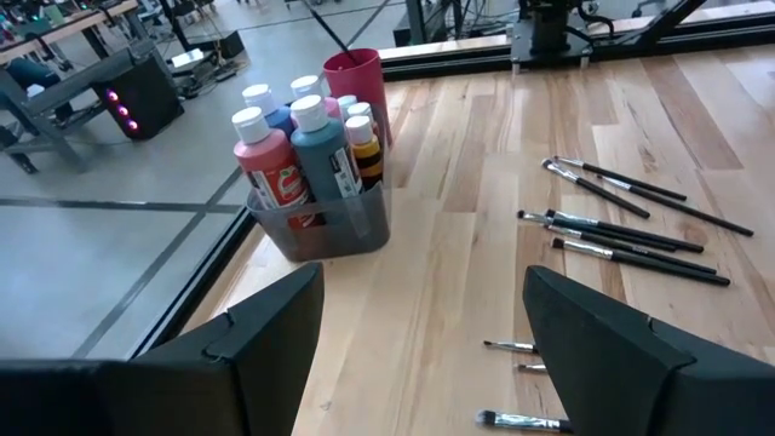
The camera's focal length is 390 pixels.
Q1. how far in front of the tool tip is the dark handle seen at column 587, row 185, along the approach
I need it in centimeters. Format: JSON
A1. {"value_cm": 31.4}

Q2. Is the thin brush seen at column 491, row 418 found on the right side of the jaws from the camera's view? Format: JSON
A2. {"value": true}

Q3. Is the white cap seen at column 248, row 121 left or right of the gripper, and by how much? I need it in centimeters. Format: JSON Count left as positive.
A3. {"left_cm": 13.3}

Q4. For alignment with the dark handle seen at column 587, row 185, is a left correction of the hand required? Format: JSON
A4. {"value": false}

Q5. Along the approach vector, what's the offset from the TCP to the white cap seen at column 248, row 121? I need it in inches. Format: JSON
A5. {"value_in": 9.9}

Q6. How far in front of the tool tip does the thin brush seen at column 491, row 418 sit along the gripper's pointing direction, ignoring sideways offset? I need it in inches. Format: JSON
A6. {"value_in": 4.4}

